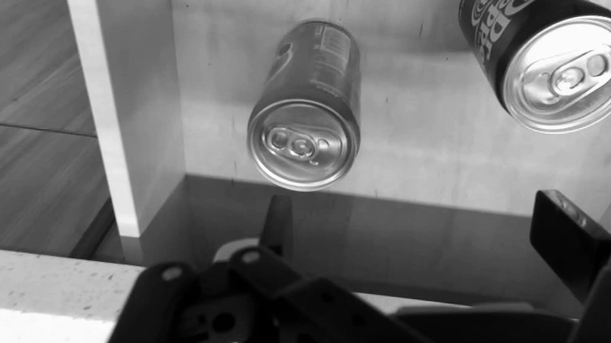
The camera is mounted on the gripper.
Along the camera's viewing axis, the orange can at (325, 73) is 222 millimetres out.
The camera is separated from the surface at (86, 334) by 242 millimetres.
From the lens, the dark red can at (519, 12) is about 189 millimetres away.
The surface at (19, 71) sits 488 millimetres from the camera.
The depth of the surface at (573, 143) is 314 millimetres.
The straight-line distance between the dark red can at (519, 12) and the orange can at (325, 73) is 92 millimetres.
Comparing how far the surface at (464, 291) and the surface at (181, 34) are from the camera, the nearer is the surface at (181, 34).
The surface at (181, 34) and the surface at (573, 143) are 285 millimetres apart.
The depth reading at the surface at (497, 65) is 193 millimetres.
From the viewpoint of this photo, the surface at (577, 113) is 189 millimetres away.
